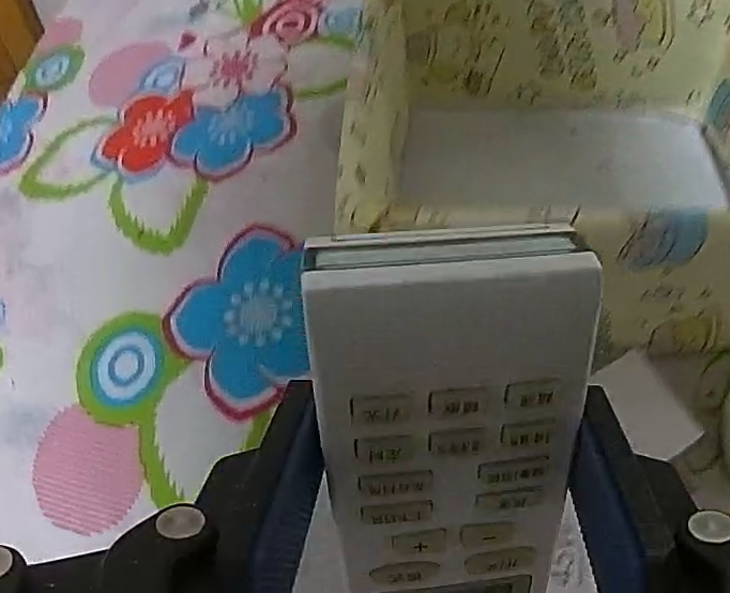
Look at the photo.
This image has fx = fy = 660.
distance from camera to pixel x=106, y=298?
Answer: Approximately 0.311 m.
Depth order question: does pixel x=493, y=470 come after pixel x=226, y=82 going away from the camera?
Answer: No.
pixel x=248, y=95 further from lens than pixel x=380, y=536
Answer: Yes.
Pixel x=161, y=305 is how far from the camera?
Answer: Approximately 0.306 m.
Range to pixel x=3, y=343?
Answer: Approximately 0.301 m.
Please determine how far apart pixel x=226, y=82 and pixel x=106, y=298 are.
Answer: Approximately 0.158 m.
